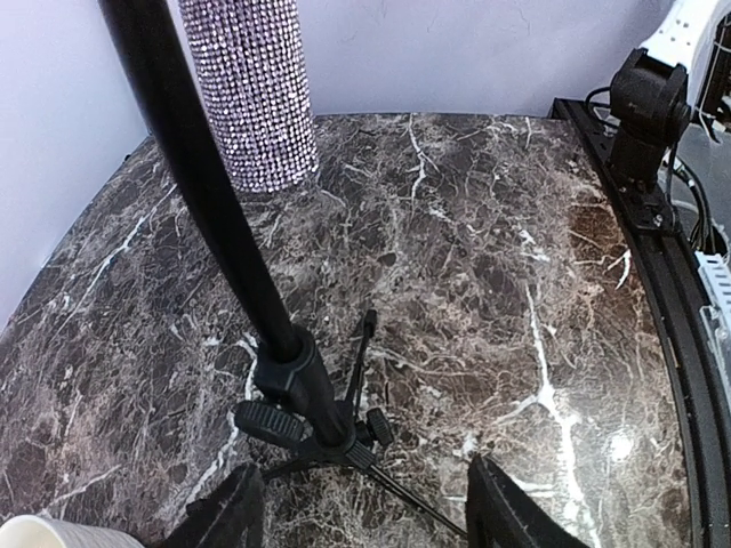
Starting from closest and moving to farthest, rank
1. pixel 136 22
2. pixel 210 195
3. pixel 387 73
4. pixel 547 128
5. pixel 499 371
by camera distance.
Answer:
pixel 136 22 < pixel 210 195 < pixel 499 371 < pixel 547 128 < pixel 387 73

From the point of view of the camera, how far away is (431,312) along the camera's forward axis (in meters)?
0.306

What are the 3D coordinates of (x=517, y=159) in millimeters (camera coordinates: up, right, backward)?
(139, 194, -428)

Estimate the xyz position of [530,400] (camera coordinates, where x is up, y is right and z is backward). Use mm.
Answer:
(-87, 122, -247)

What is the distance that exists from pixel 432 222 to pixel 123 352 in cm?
31.9

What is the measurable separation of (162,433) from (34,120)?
0.483 meters

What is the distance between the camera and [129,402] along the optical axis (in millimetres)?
279

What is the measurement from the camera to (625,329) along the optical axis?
0.267 metres

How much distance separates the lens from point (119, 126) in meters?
0.578

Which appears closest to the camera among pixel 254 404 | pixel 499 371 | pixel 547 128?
pixel 254 404

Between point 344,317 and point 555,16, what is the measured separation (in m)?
0.522

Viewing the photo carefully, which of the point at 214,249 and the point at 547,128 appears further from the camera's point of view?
the point at 547,128

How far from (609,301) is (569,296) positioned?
0.038 m

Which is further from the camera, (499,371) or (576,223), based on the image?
(576,223)

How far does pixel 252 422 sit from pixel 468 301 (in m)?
0.235

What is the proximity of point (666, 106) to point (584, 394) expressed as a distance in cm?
27.9

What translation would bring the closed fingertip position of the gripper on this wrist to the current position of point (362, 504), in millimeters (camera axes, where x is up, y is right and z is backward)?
(-89, 2, -125)

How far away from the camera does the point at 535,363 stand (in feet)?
0.866

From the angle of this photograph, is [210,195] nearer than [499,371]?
Yes

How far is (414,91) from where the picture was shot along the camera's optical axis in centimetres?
57.5

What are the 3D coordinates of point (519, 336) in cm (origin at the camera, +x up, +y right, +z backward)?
(-4.7, 12.5, -28.1)

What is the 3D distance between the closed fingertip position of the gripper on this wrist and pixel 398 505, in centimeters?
15.3

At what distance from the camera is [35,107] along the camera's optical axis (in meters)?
0.395

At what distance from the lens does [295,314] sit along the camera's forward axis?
32.1 centimetres

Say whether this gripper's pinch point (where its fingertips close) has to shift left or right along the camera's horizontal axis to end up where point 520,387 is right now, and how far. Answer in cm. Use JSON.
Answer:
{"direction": "right", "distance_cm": 11.4}

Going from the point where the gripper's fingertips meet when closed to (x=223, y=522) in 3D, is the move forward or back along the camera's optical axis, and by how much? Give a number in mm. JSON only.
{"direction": "back", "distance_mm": 30}

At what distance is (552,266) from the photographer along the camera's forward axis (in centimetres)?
31.9
